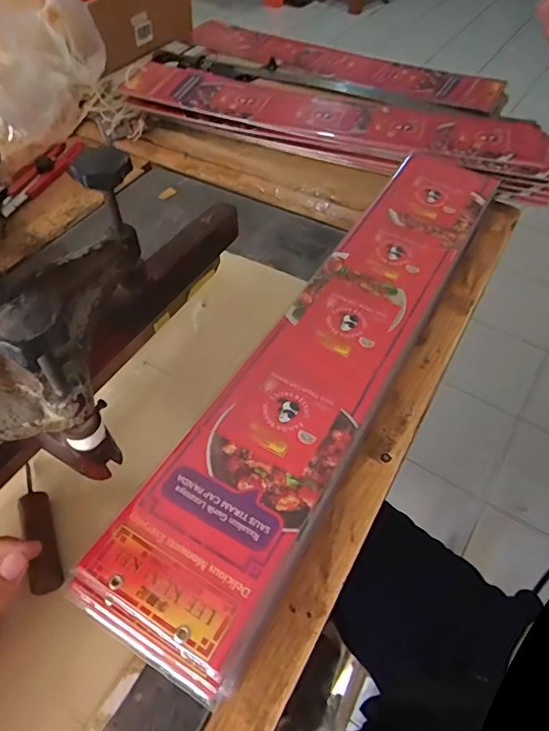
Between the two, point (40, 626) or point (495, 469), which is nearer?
point (40, 626)

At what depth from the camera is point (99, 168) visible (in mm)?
301

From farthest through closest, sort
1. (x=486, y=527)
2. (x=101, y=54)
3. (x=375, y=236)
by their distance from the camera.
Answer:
(x=486, y=527) → (x=101, y=54) → (x=375, y=236)

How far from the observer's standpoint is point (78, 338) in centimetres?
30.5

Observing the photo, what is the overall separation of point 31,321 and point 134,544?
163 millimetres

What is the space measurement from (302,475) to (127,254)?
0.20 metres

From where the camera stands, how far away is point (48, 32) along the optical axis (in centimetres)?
68.8

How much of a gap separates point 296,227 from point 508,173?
11.00 inches

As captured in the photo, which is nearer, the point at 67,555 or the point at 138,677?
the point at 138,677

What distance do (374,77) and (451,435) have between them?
1.03m

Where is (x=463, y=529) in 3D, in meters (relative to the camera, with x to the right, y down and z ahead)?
(0.525, 0.456, 1.412)

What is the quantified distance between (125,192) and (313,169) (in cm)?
23.8

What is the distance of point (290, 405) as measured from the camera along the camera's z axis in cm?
39.1

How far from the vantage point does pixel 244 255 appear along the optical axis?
1.786 feet

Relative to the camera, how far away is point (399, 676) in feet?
1.83

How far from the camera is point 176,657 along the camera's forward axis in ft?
0.93

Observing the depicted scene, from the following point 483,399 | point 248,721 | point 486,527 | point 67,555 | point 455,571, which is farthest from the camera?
point 483,399

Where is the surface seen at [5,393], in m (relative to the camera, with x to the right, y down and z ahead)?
(-0.147, 0.015, 0.278)

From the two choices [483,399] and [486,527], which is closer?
[486,527]

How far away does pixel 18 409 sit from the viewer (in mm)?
272

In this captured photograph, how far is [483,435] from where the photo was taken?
1.54 m

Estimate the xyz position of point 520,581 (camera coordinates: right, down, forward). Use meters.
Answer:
(0.666, 0.584, 1.378)

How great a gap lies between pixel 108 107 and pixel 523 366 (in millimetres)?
1461
